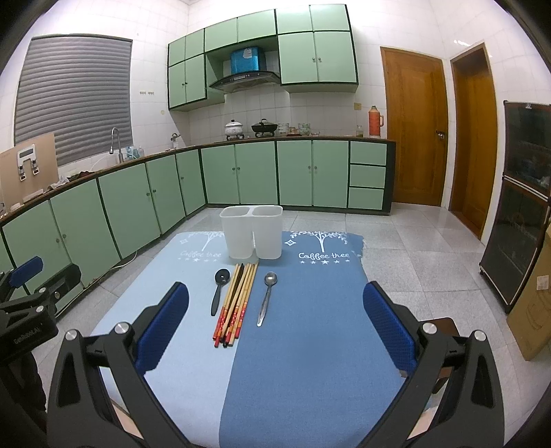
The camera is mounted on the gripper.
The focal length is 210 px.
<question>If the image were flipped only top to bottom, which side of the black spoon at (222,276) would the tap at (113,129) be on, left or right?</question>
<answer>left</answer>
<question>If columns are counted from the image's right edge, is the tap's column number minus the black spoon at (222,276)'s negative or positive?</question>
<answer>positive</answer>
<question>Suppose the black spoon at (222,276) and the tap traded spots. Would the black spoon at (222,276) then be farther from the camera than the tap?</question>
<answer>yes</answer>
